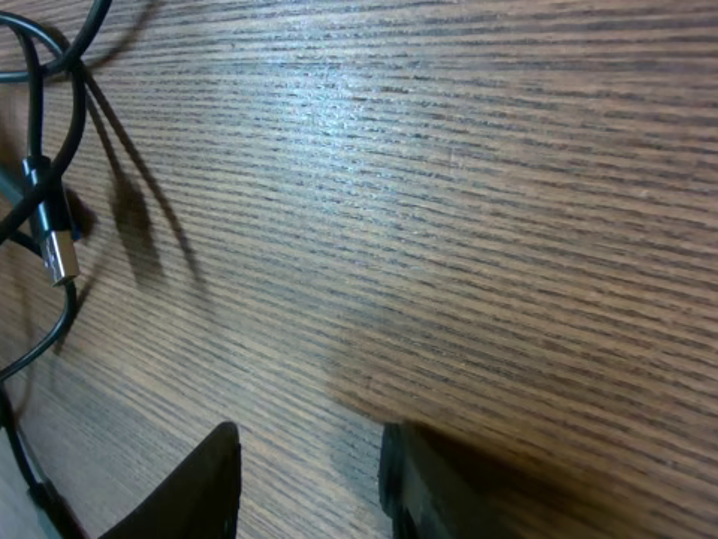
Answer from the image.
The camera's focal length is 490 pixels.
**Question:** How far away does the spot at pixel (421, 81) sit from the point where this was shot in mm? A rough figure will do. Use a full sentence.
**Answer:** Measured from the camera, the spot at pixel (421, 81) is 85 mm away.

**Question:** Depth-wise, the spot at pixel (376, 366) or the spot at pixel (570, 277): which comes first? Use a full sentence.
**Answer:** Of the spot at pixel (376, 366) and the spot at pixel (570, 277), nearest the camera position is the spot at pixel (570, 277).

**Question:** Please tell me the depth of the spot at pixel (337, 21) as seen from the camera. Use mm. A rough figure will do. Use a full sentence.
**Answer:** The camera is separated from the spot at pixel (337, 21) by 92 mm.

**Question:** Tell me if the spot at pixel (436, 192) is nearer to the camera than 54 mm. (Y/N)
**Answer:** N

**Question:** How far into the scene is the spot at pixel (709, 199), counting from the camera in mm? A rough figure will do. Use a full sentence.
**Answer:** The scene depth at the spot at pixel (709, 199) is 68 mm.

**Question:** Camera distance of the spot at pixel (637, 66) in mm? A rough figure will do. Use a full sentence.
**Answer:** The spot at pixel (637, 66) appears at a camera distance of 70 mm.

